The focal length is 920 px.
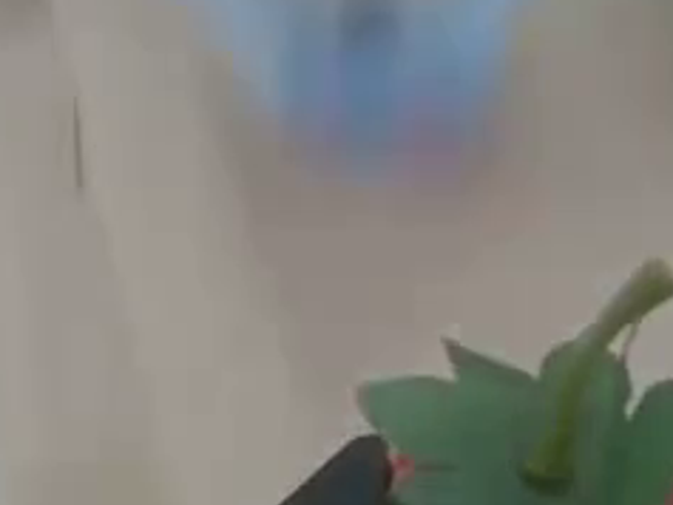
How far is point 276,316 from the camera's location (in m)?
0.303

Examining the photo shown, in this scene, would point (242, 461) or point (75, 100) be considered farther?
point (75, 100)

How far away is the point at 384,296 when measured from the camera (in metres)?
0.300

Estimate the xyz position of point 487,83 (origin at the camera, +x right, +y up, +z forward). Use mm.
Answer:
(54, 60, 330)

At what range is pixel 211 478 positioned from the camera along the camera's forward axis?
280 mm

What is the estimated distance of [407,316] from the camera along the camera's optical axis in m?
0.295

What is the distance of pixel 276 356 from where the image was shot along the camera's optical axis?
29.6cm

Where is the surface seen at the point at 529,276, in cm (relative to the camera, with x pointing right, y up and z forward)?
(6.3, -0.8, 29.4)

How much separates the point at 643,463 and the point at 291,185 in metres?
0.245

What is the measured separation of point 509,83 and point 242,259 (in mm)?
113

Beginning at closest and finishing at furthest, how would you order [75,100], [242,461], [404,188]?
[242,461] < [404,188] < [75,100]

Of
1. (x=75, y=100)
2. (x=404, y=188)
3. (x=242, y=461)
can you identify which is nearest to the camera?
(x=242, y=461)

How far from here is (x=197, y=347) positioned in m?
0.302

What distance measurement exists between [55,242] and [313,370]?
4.10 inches

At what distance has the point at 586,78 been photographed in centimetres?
32.8

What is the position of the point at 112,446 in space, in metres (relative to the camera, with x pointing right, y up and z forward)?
(-0.068, -0.060, 0.290)

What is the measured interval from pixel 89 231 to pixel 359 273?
96 millimetres

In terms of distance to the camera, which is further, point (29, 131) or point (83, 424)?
point (29, 131)

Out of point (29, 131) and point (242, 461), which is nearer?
point (242, 461)

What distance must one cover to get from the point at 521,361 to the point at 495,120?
0.301ft

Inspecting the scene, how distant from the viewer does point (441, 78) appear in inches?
11.92

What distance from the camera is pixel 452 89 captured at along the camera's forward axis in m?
0.315
